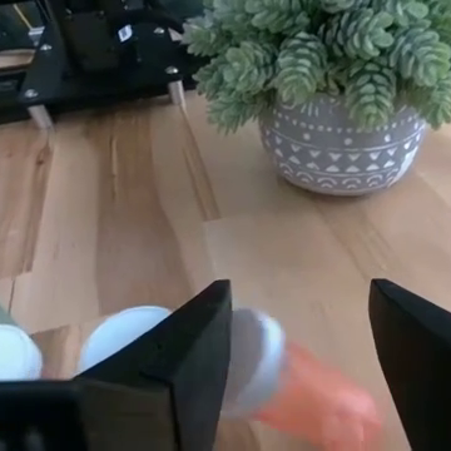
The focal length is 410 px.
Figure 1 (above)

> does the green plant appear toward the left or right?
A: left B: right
B
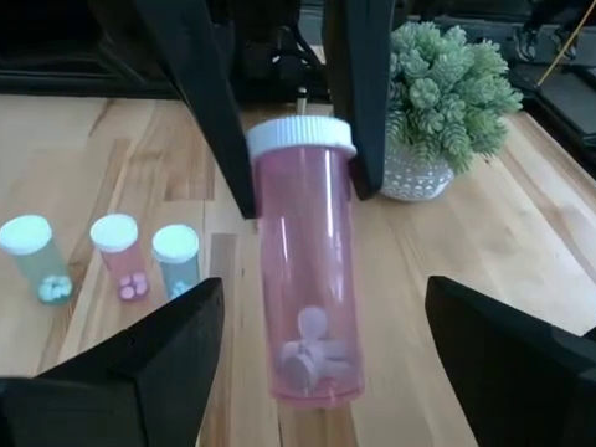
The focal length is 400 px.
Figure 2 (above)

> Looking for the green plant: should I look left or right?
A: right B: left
A
